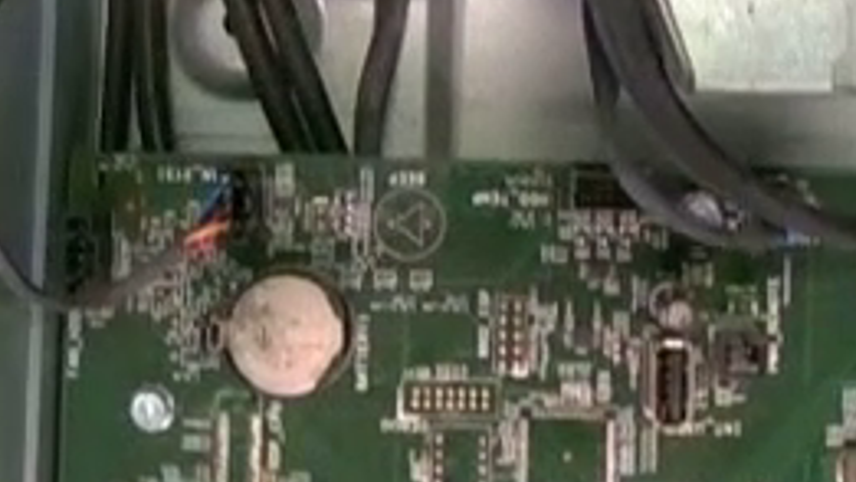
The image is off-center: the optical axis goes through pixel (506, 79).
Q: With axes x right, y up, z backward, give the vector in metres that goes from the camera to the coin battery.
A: [-0.038, -0.043, -0.220]
